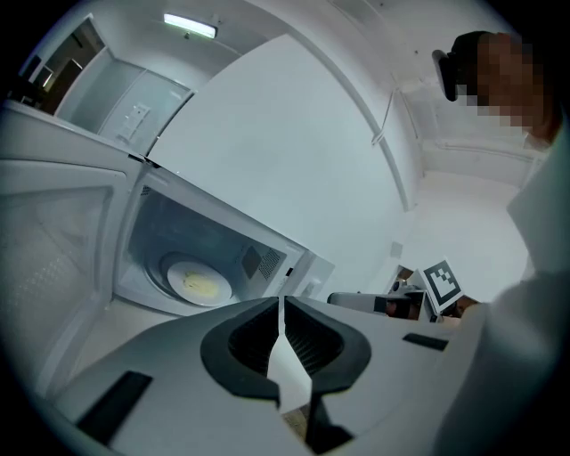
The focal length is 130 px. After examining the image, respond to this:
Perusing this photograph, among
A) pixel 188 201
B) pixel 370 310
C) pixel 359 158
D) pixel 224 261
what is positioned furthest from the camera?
pixel 359 158

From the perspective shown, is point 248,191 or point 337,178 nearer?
point 248,191

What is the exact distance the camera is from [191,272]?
0.281m

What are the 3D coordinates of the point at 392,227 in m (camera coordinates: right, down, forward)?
(1.324, -0.029, 1.392)

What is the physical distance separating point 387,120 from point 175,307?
1.762 metres

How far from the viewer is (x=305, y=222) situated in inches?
30.15

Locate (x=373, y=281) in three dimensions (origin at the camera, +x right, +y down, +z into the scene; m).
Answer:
(1.189, 0.694, 1.536)

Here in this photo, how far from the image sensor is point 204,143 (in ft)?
1.466

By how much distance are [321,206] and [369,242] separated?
763 millimetres

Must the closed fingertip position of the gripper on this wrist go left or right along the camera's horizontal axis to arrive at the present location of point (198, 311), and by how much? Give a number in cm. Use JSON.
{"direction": "left", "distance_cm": 18.1}

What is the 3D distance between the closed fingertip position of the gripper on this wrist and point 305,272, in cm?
19.0

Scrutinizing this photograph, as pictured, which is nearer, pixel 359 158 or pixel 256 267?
pixel 256 267

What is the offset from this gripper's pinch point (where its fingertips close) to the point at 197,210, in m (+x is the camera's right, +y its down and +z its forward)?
(-0.135, -0.082, 0.066)

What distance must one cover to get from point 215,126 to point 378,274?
219.1cm

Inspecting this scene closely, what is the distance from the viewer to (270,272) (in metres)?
0.305

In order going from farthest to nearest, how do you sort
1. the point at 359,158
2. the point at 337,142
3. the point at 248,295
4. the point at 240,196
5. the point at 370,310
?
1. the point at 359,158
2. the point at 337,142
3. the point at 240,196
4. the point at 248,295
5. the point at 370,310

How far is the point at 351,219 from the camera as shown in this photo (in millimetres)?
956

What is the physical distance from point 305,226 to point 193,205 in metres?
0.653

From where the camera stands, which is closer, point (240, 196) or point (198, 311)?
point (198, 311)

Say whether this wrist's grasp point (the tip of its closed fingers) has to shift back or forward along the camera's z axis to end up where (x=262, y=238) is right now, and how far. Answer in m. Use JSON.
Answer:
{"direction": "forward", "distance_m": 0.132}

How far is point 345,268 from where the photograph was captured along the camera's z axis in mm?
1095

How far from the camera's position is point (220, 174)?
51.0 centimetres

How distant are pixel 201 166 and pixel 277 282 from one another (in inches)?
20.75

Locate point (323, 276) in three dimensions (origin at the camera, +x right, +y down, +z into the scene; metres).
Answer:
(0.100, 0.118, 0.323)

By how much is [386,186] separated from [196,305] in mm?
1584

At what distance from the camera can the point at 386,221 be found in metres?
1.272

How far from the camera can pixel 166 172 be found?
5.52 inches
